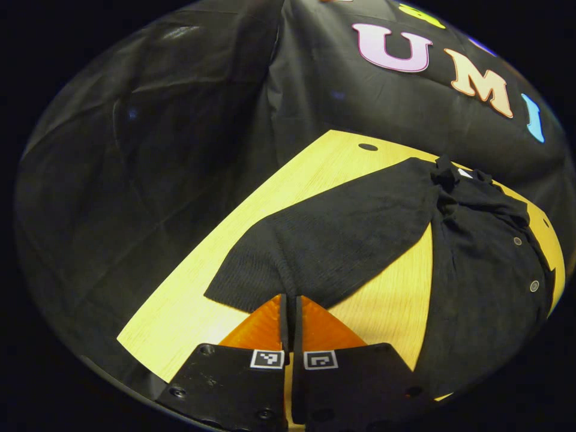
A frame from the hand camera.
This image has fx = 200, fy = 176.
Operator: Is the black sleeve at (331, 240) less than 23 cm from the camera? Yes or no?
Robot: Yes
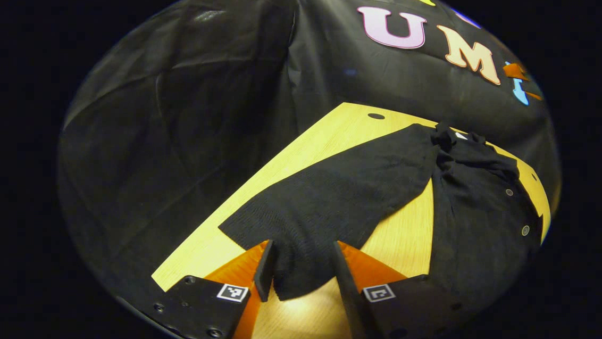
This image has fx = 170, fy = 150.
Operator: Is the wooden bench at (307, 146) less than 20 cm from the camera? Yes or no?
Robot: No
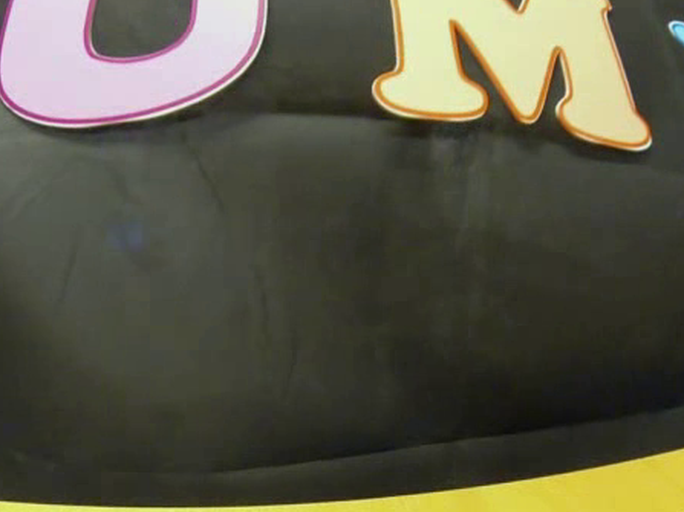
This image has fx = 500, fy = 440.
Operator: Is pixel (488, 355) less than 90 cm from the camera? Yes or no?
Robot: Yes
